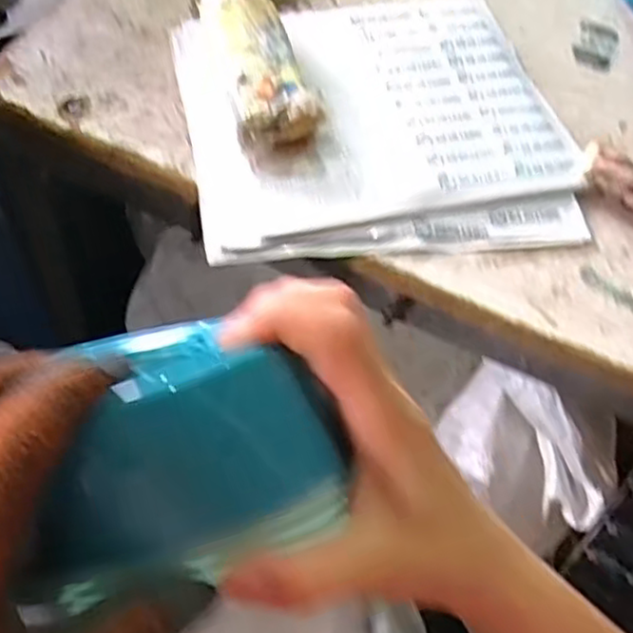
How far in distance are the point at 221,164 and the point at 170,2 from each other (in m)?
0.18

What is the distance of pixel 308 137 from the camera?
1.535 ft

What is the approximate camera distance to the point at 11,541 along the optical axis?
0.16 metres

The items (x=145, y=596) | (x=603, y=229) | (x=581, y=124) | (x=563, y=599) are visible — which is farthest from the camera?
(x=581, y=124)

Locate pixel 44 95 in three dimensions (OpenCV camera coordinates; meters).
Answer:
(-0.184, -0.149, 0.474)

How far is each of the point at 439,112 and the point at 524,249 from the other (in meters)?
0.12

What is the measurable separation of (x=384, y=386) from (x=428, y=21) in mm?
434

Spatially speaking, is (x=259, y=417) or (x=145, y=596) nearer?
(x=145, y=596)

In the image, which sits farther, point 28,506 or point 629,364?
point 629,364

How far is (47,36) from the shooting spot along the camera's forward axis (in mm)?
505

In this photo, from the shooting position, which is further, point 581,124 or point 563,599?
point 581,124

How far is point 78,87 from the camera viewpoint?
484 mm

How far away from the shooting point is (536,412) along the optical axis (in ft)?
1.79

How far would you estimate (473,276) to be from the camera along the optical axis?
45.3cm

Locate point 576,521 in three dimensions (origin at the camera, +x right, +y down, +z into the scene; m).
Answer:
(0.204, 0.161, 0.558)

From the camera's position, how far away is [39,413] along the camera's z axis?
0.554ft

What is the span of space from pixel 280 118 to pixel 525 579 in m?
0.31

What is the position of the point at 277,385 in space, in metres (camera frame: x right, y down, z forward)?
(-0.013, 0.022, 0.226)

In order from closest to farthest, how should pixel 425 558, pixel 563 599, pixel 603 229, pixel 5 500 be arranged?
pixel 5 500, pixel 425 558, pixel 563 599, pixel 603 229

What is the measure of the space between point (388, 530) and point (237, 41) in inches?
14.89

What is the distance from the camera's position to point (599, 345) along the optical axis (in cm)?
44.5

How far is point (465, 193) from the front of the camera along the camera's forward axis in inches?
18.78

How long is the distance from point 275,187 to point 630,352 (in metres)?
0.24
